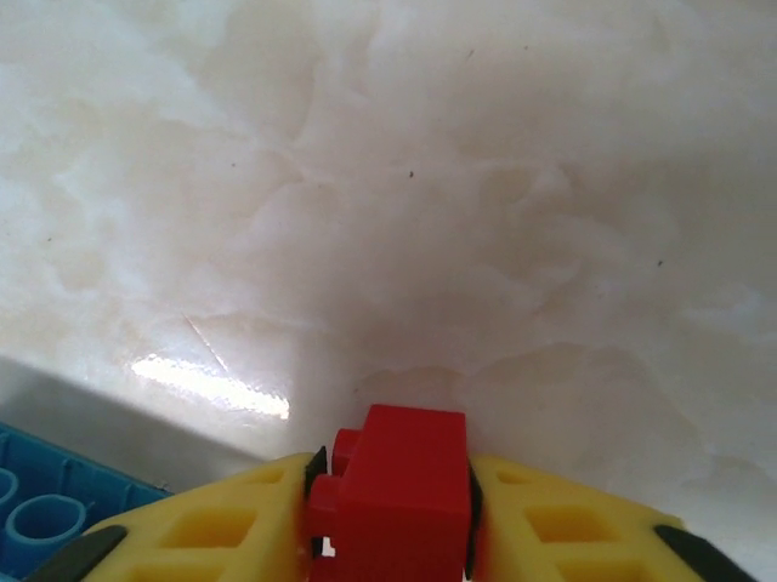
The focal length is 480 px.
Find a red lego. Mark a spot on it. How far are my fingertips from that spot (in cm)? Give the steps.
Where the fingertips would meet: pixel (391, 476), depth: about 9.3 cm
Red lego: pixel (392, 509), depth: about 7.0 cm
Ahead = object depth - fingertip depth = 7.0 - 9.3 = -2.3 cm
Right of the fingertips: about 0.0 cm
Down from the fingertips: about -0.4 cm
Distance = sqrt(ahead^2 + right^2 + down^2) = sqrt((-2.3)^2 + 0.0^2 + (-0.4)^2) = 2.3 cm
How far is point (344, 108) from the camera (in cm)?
8.7
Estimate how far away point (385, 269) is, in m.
0.09
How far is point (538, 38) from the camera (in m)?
0.08
